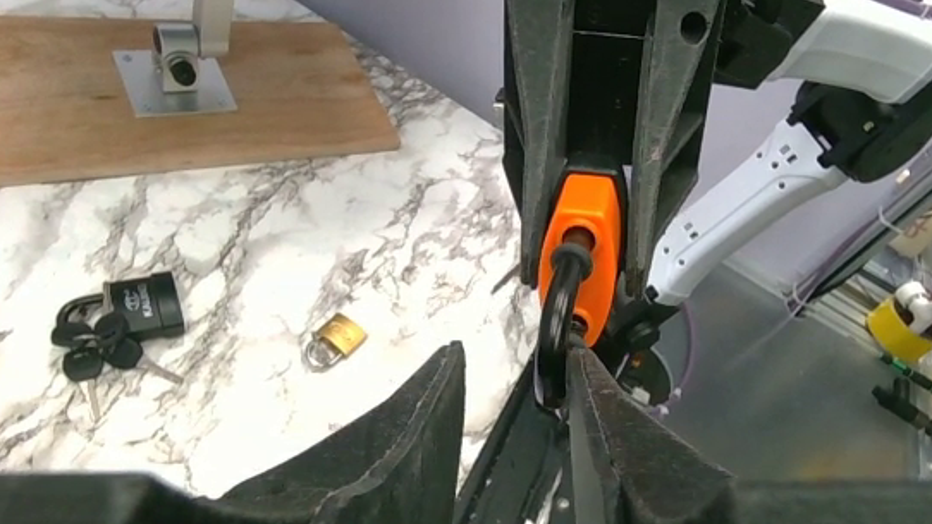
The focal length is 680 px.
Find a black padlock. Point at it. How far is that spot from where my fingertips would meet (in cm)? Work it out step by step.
Where the fingertips would meet: pixel (517, 364), depth ≈ 14.9 cm
Black padlock: pixel (150, 304), depth ≈ 55.8 cm
Ahead = object depth - fingertip depth = 55.8 - 14.9 = 40.9 cm
Right of the fingertips ≈ -32.4 cm
Down from the fingertips ≈ 0.2 cm
Distance = √(ahead² + right² + down²) = √(40.9² + (-32.4)² + 0.2²) = 52.2 cm
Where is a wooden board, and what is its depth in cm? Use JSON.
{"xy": [66, 124], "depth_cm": 64.0}
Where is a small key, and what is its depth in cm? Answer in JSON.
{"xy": [81, 365], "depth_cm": 52.8}
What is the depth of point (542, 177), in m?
0.20
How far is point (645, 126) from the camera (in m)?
0.20
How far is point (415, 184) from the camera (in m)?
0.80
